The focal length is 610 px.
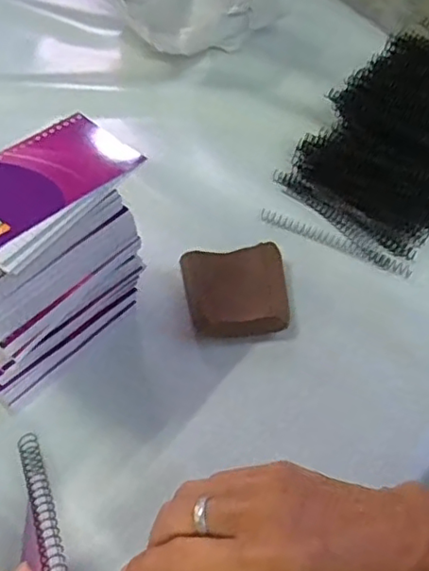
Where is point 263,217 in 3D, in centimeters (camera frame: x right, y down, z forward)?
(4.8, -6.6, 59.1)

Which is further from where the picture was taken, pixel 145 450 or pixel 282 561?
pixel 145 450

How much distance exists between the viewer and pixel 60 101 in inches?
28.85

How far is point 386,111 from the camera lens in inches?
24.63

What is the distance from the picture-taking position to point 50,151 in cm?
43.9

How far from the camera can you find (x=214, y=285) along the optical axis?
0.51 meters

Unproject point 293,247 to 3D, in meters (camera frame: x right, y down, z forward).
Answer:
(0.076, -0.036, 0.578)

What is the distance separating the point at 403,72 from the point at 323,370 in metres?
0.35

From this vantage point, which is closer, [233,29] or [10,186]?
[10,186]

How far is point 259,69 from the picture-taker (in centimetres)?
77.5

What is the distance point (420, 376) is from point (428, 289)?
0.300 ft

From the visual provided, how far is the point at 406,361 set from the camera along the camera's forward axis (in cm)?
49.4

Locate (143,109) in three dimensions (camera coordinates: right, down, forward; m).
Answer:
(-0.082, -0.204, 0.706)

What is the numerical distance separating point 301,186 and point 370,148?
0.259 feet

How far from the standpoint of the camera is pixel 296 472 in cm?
29.4

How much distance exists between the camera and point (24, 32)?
80.7cm

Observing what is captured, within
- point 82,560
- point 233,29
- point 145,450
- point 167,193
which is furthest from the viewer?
point 233,29

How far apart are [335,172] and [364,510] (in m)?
0.41

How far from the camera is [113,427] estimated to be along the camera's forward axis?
452 millimetres

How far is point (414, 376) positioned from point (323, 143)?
0.909 feet

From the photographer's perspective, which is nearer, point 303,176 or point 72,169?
point 72,169

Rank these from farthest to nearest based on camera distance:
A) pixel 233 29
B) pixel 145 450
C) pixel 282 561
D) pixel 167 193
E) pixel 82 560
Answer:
pixel 233 29, pixel 167 193, pixel 145 450, pixel 82 560, pixel 282 561

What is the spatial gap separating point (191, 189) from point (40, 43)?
0.34 meters
